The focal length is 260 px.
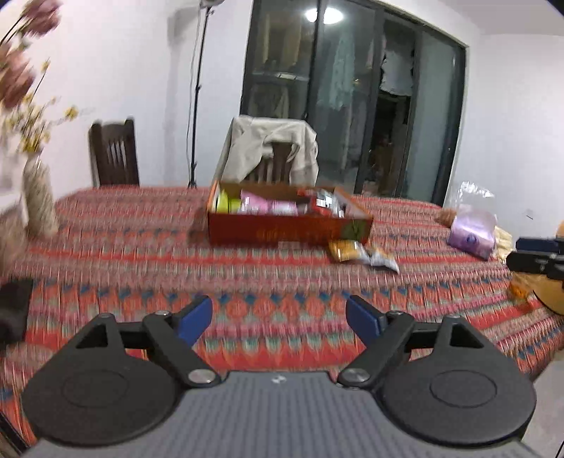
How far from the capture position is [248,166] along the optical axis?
140.2 centimetres

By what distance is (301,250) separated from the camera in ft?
1.618

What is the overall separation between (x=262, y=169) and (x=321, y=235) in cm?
104.6

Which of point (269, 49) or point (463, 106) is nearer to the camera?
point (269, 49)

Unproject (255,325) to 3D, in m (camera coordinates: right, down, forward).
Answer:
(-0.031, 0.111, 0.308)

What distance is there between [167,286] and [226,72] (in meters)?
1.919

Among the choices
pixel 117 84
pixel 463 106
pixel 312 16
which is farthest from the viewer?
pixel 463 106

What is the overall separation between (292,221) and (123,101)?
1.091 metres

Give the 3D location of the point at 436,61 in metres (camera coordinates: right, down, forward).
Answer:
(1.636, -1.812, 1.937)

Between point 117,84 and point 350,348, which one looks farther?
point 117,84

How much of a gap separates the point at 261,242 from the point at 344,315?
0.711 ft

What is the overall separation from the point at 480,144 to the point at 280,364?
3.057 metres

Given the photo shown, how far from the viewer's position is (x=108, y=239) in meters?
0.444

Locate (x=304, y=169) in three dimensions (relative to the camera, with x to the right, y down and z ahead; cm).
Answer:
(13.6, -36.8, 145.9)

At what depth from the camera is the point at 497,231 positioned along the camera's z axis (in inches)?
23.37

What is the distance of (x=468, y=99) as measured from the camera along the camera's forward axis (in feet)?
6.764

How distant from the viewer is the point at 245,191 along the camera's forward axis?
66.4cm

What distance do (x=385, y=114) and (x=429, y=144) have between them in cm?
92.7

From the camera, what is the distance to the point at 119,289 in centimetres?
32.3

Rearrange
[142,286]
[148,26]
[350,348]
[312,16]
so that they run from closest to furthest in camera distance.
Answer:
[350,348] < [142,286] < [148,26] < [312,16]

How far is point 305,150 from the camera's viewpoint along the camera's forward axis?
1.424 metres

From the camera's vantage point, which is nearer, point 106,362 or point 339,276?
point 106,362

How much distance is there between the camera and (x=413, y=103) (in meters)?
2.119
